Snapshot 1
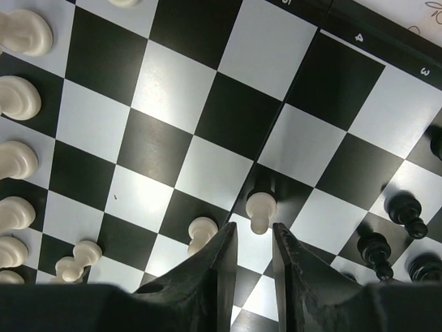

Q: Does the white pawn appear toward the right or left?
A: Left
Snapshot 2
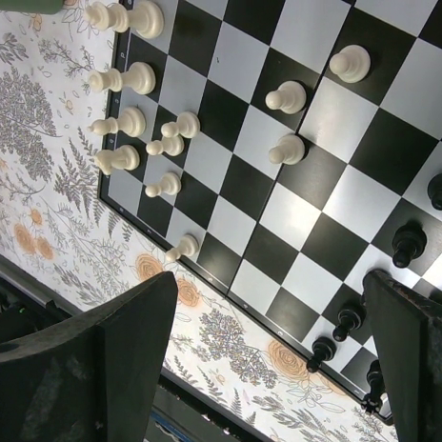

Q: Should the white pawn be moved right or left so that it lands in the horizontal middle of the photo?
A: Left
